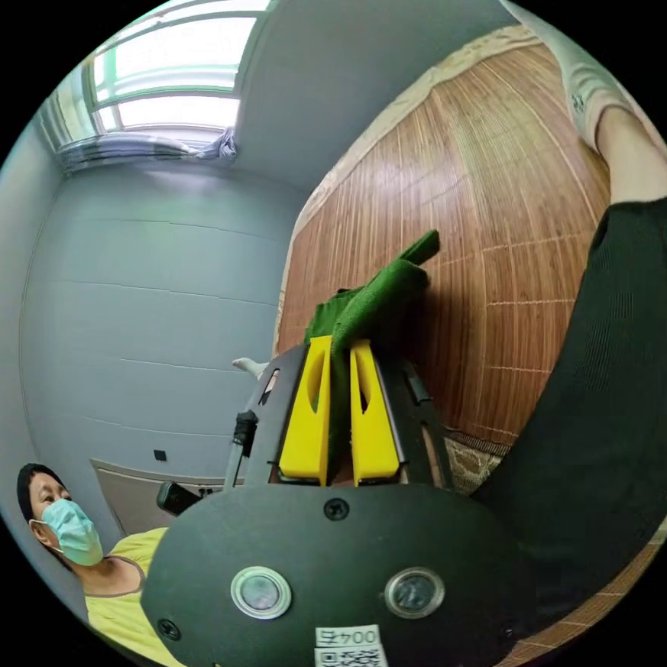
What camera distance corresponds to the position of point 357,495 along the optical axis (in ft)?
0.147

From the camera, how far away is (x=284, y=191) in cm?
158.6

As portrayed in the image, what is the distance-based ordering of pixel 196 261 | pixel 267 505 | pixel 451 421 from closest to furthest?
pixel 267 505 → pixel 451 421 → pixel 196 261

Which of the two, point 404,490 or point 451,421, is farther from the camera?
point 451,421

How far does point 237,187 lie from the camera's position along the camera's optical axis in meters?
1.398

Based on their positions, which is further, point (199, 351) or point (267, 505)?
point (199, 351)

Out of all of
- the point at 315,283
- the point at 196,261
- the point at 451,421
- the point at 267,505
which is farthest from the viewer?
the point at 196,261

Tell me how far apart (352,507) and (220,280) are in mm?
1635

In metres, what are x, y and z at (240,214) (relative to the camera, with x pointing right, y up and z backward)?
(-0.719, 0.927, -1.428)

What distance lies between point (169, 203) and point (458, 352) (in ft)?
6.301

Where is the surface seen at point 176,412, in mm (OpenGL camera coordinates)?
(-1155, -559, -1241)

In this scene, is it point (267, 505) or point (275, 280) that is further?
point (275, 280)

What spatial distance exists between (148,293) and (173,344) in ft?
1.299

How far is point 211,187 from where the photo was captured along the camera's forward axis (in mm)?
1296

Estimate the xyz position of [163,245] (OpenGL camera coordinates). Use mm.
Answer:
(-1194, 637, -1159)

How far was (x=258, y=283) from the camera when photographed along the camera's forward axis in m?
1.530

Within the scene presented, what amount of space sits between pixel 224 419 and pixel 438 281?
169.0 cm

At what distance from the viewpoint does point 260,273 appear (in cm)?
153.1

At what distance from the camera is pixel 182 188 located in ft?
3.858

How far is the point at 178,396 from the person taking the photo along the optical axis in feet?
4.124

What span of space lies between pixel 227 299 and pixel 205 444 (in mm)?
1115

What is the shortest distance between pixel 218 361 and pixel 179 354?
29.7 cm

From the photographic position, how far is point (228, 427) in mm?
1438
